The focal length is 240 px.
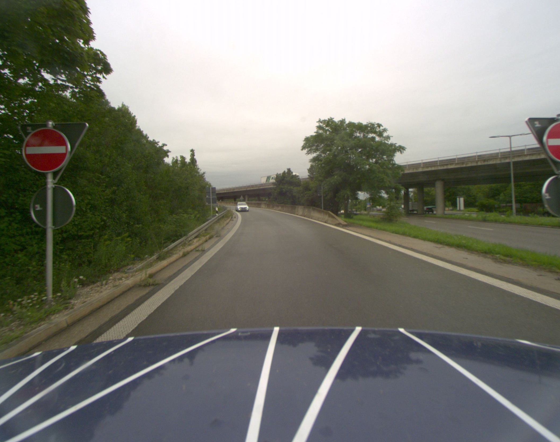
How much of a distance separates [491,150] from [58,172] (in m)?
42.7

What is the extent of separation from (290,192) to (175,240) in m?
33.9

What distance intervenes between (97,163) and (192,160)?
17.8 metres

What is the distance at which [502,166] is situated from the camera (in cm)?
3334

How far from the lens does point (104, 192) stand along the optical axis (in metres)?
7.09

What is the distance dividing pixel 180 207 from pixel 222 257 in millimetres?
9454

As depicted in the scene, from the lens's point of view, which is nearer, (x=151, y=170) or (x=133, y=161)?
(x=133, y=161)

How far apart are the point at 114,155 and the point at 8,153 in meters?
4.35

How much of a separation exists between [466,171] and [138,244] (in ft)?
145

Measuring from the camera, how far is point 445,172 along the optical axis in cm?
3876

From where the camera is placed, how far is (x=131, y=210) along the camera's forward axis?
25.8 feet

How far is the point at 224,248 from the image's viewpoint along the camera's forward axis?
9.62 meters

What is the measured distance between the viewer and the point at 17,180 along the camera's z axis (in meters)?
5.16

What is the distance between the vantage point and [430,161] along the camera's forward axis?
3860 cm

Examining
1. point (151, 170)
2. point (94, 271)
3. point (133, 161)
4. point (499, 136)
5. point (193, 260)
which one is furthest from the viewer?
point (499, 136)

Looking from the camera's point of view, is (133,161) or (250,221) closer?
(133,161)

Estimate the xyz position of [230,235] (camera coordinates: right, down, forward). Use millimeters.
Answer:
(-2670, 759, 12999)

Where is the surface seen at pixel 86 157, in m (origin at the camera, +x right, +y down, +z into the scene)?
(-4.47, -1.46, 5.46)

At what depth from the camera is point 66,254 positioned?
5.69 meters

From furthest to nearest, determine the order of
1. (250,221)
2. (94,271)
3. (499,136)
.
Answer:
(499,136) > (250,221) > (94,271)

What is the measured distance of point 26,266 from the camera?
4.32 meters

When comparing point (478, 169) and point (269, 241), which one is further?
point (478, 169)

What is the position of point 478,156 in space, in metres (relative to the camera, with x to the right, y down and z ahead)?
(26.96, -8.73, 32.80)
